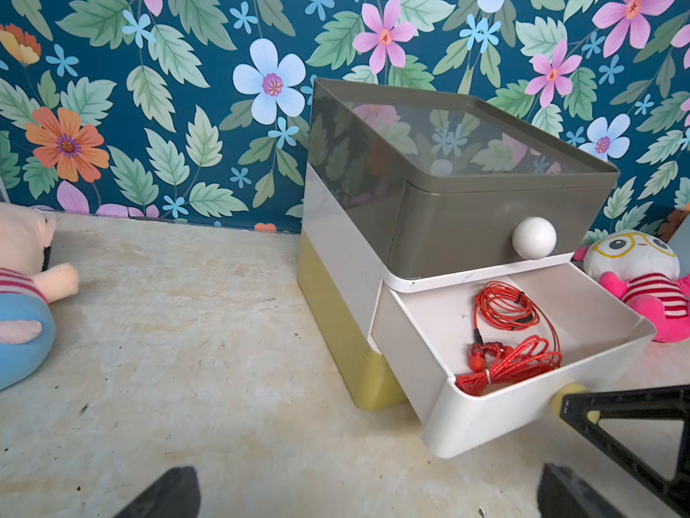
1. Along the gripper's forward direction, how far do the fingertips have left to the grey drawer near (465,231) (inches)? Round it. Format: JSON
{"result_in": 7}
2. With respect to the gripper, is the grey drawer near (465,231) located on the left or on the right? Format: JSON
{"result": "right"}
